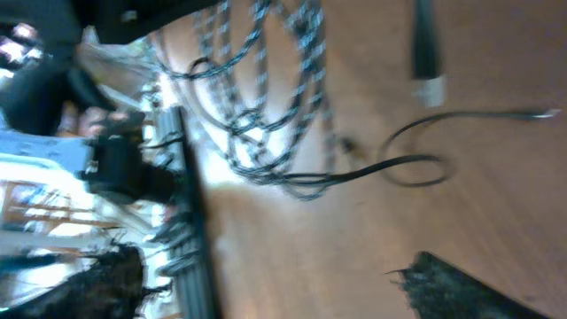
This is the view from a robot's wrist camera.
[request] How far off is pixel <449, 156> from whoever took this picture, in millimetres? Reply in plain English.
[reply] From the viewpoint of this photo, pixel <449, 156> is 291 millimetres away.
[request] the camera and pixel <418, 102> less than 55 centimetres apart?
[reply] Yes
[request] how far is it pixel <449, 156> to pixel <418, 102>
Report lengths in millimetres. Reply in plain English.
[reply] Taking depth into account, pixel <449, 156> and pixel <418, 102> are 72 millimetres apart.
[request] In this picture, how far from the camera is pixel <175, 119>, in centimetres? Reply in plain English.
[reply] Pixel <175, 119> appears at a camera distance of 57.9 centimetres.
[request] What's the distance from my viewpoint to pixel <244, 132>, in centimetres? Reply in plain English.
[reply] Along the camera's viewing axis, pixel <244, 132> is 47.9 centimetres out.
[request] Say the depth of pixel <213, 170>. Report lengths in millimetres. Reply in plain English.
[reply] From where the picture was taken, pixel <213, 170> is about 496 millimetres away.
